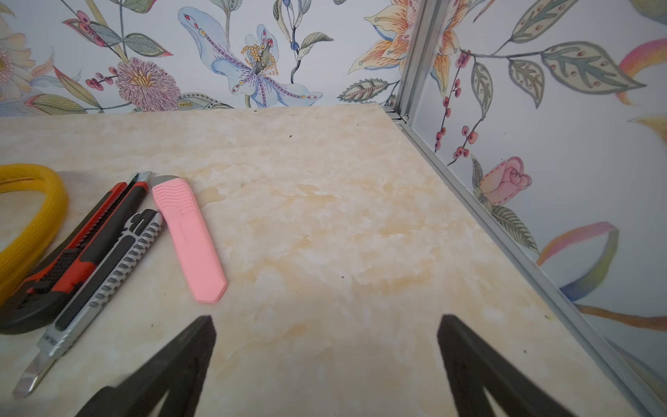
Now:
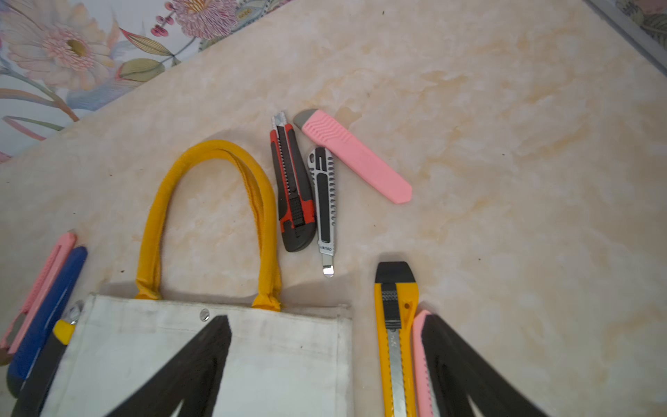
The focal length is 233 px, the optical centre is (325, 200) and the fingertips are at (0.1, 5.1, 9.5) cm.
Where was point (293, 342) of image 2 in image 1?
out of view
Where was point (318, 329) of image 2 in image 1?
out of view
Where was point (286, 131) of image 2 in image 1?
[134, 187]
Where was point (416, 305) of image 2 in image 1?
out of view
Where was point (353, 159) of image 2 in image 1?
[178, 234]
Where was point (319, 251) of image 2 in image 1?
[39, 341]
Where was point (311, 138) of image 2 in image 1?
[154, 200]
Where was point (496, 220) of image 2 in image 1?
[306, 358]
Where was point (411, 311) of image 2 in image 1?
out of view
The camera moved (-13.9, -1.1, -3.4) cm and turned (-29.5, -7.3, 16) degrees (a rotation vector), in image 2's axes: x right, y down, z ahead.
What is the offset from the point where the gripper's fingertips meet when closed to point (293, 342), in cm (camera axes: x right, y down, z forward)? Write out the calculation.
In image 1: out of view, so can't triangulate
Depth by eye ≈ 20.6 cm
Right of the camera ≈ -2.9 cm
Down from the camera ≈ 11.7 cm
From the fingertips = (right, down, depth) − fingertips = (-2.9, 11.7, 20.6) − (0.1, 5.1, 9.5) = (-3.0, 6.6, 11.1) cm
If I closed now, would that point be between the fingertips? no
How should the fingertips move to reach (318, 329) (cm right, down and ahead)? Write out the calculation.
In image 1: out of view, so can't triangulate
Depth by eye ≈ 20.0 cm
Right of the camera ≈ -0.6 cm
Down from the camera ≈ 10.4 cm
From the fingertips = (right, down, depth) − fingertips = (-0.6, 10.4, 20.0) − (0.1, 5.1, 9.5) = (-0.7, 5.3, 10.5) cm
If I closed now, would that point be between the fingertips? no
